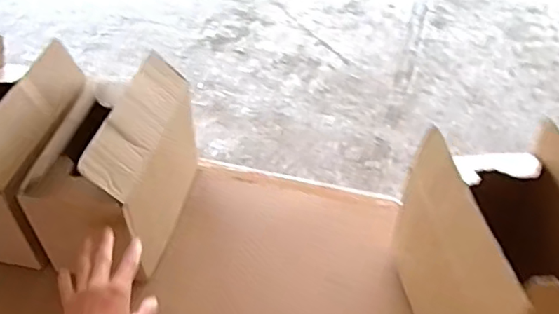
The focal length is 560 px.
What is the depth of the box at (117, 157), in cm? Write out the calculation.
Edge pixels: (158, 55), (59, 271)
Real span ≈ 31.2 cm
Span in pixels = √((158 − 59)² + (271 − 55)²) = 238 px
Depth = focal length × real span / span in pixels = 560 × 31.2 / 238 = 73.4 cm
